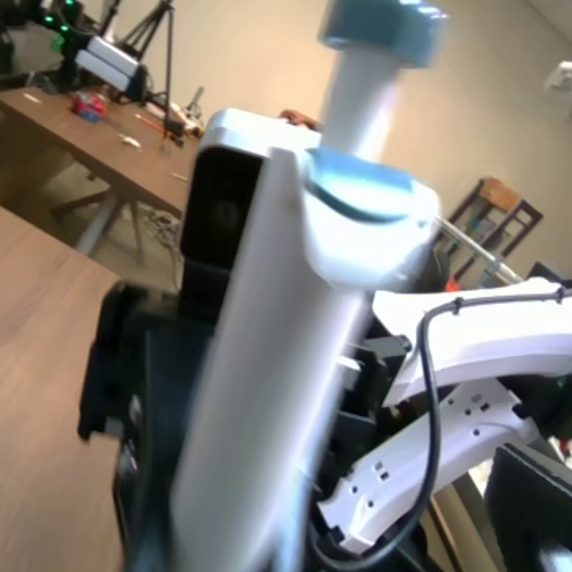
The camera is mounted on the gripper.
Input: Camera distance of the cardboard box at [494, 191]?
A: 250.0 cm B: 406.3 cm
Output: B
